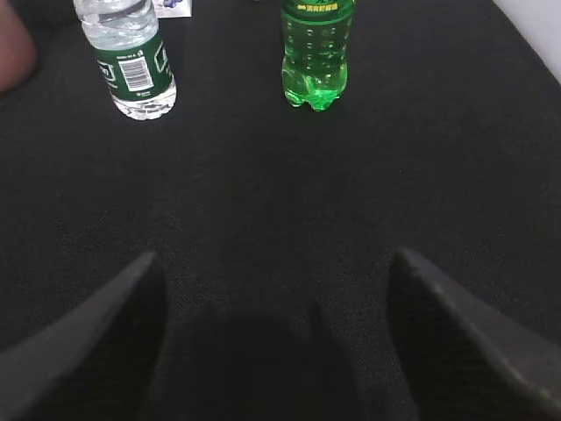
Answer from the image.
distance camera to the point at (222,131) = 401 mm
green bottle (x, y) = (317,52)
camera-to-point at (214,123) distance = 408 mm
